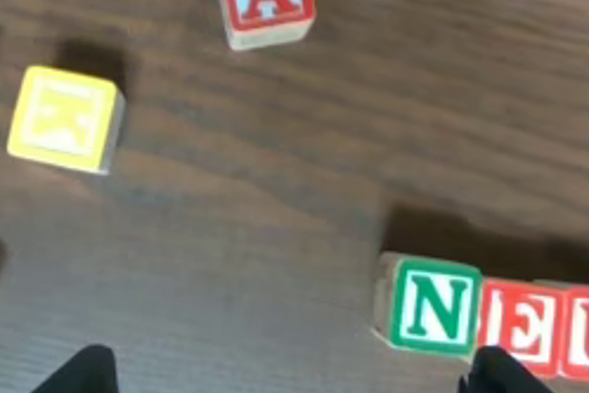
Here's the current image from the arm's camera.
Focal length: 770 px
Q: The camera is staying still. Which way should the yellow-faced cube at column 67, row 126 move so it's centred from side to side in the photo? Answer in JSON.
A: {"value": "right"}
Q: Is the yellow-faced cube at column 67, row 126 too wide for the robot's fingers, which open to 80 mm? Answer in JSON.
A: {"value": false}
